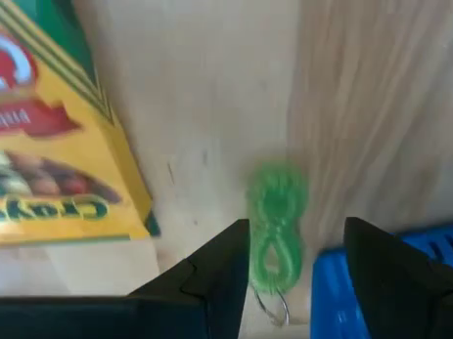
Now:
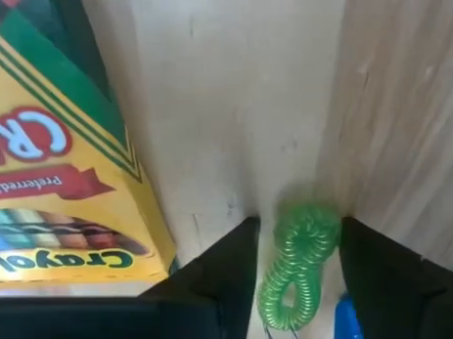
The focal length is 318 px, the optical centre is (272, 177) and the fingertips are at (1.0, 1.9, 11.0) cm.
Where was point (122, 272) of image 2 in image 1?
[98, 224]
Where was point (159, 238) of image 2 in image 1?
[135, 186]
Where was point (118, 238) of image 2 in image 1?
[91, 184]
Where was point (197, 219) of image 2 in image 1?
[172, 169]
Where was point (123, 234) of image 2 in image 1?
[96, 179]
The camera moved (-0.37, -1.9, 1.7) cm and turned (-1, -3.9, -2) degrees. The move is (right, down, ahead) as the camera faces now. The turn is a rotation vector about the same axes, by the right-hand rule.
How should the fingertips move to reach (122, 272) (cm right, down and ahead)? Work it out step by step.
Same point in image 1: (98, 224)
Lens distortion: small
Without the rotation = (98, 224) rotated by (1, 3.9, 2) degrees = (124, 211)
Disparity in y = 211 - 272 = -61 px
Pixels from centre = 211 - 177 = 34 px
Depth = (focal length * move down - pixels from centre * move ahead) / disparity = (318 * (-1.9) - 34 * 1.7) / (-61) = (-604.2 - 57.8) / (-61) = -662 / (-61) = 10.9 cm
Right of the camera = (x - centre x) * depth / focal length = (122 - 272) * 10.9 / 318 = -5.1 cm
Down from the camera = (y - centre y) * depth / focal length = (272 - 177) * 10.9 / 318 = 3.3 cm
Offset = (right, down, depth) - fingertips = (-5.1, 3.3, 10.9) - (1.0, 1.9, 11.0) = (-6.1, 1.4, -0.1) cm
Between the fingers? no
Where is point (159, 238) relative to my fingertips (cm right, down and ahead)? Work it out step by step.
Same point in image 1: (135, 186)
Lens distortion: small
Without the rotation = (135, 186) rotated by (1, 3.9, 2) degrees = (160, 176)
Disparity in y = 176 - 238 = -62 px
Pixels from centre = 176 - 177 = -1 px
Depth = (focal length * move down - pixels from centre * move ahead) / disparity = (318 * (-1.9) - (-1) * 1.7) / (-62) = (-604.2 - (-1.7)) / (-62) = -602.5 / (-62) = 9.7 cm
Right of the camera = (x - centre x) * depth / focal length = (159 - 272) * 9.7 / 318 = -3.4 cm
Down from the camera = (y - centre y) * depth / focal length = (238 - 177) * 9.7 / 318 = 1.9 cm
Offset = (right, down, depth) - fingertips = (-3.4, 1.9, 9.7) - (1.0, 1.9, 11.0) = (-4.4, 0.0, -1.3) cm
Between the fingers? maybe
